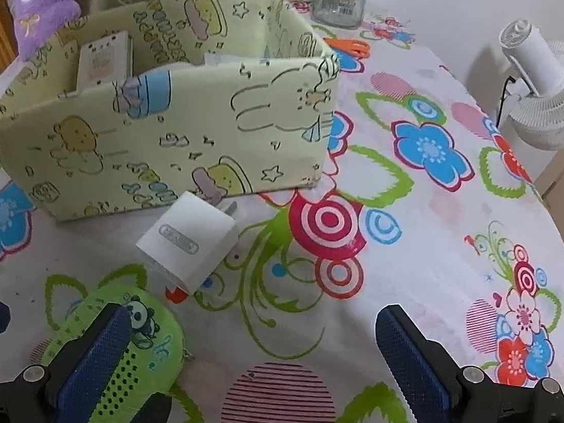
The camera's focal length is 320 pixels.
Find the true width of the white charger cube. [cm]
4.3 centimeters

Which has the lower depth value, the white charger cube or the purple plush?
The white charger cube

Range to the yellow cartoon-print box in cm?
15.6 centimeters

